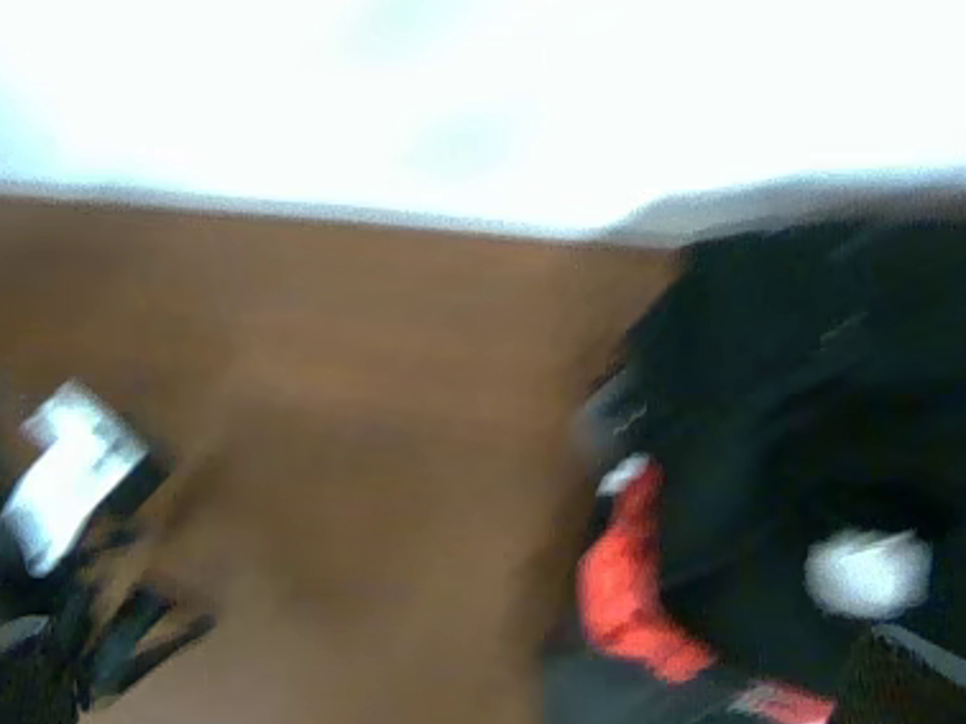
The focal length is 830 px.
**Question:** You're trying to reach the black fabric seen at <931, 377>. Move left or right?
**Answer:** right

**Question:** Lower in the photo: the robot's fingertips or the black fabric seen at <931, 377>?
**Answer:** the robot's fingertips

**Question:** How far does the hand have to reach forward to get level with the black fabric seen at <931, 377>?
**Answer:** 0.225 m

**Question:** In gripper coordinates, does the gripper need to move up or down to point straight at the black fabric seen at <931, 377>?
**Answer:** down

